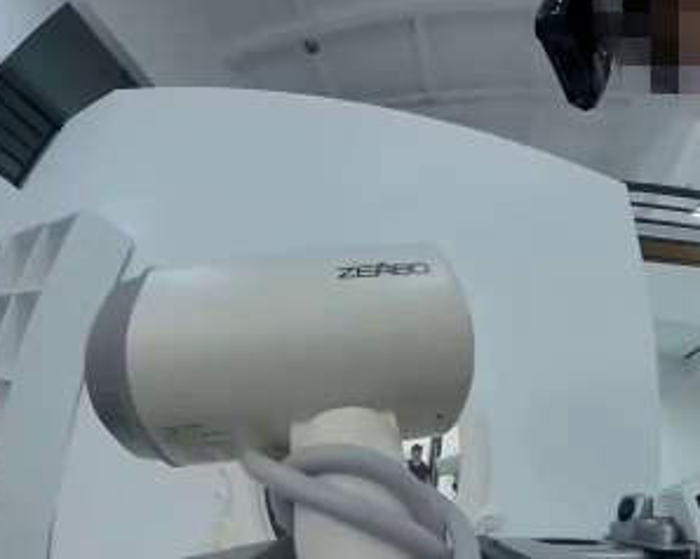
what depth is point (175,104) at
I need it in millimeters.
Looks like 2045 millimeters.
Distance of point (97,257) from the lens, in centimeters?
The camera is 122.6 centimeters from point (97,257).
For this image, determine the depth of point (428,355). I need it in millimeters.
98 millimeters, roughly.
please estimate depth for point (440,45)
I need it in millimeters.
About 4041 millimeters from the camera.
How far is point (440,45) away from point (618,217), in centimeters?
That's roughly 420.8 centimeters.
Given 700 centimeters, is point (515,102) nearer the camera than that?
yes
